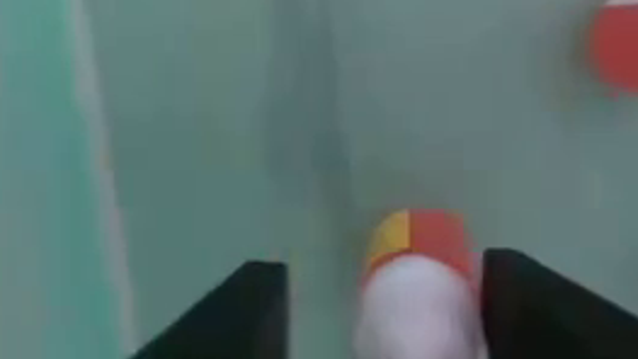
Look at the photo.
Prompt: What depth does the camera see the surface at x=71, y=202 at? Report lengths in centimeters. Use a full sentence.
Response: Relative to the camera, the surface at x=71, y=202 sits at a depth of 12.2 centimeters.

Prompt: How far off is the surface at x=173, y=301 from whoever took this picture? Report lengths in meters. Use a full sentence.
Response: The surface at x=173, y=301 lies at roughly 0.127 meters from the camera.

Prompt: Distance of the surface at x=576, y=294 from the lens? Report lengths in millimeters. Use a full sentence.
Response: The surface at x=576, y=294 lies at roughly 89 millimeters from the camera.

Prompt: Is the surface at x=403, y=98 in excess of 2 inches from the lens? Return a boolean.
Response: True

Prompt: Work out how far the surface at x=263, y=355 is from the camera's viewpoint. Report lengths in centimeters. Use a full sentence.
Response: Looking through the camera, the surface at x=263, y=355 is about 7.9 centimeters away.

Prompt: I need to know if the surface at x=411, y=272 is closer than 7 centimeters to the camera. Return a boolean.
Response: False

